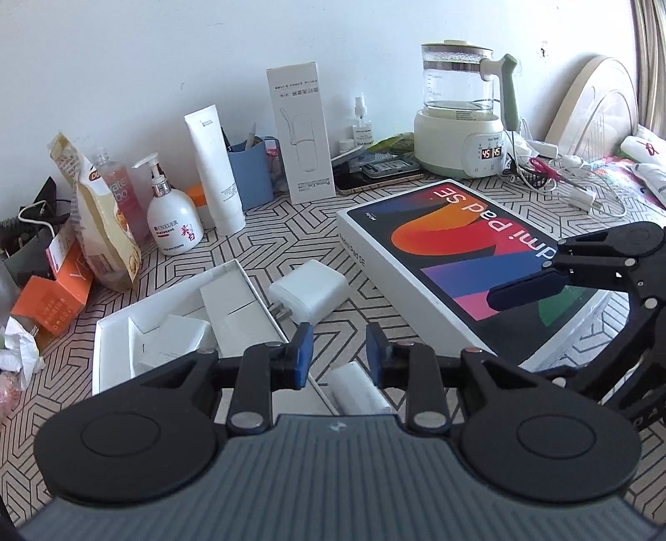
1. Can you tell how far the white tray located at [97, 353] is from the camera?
Around 21.1 centimetres.
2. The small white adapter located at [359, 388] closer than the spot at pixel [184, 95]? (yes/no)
Yes.
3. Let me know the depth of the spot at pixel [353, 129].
It's roughly 55.6 centimetres from the lens.
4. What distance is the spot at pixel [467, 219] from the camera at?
Its depth is about 31.2 centimetres.
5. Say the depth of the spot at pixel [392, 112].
Close to 58.2 centimetres.
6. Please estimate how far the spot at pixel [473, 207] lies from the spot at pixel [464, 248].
Around 8.8 centimetres.
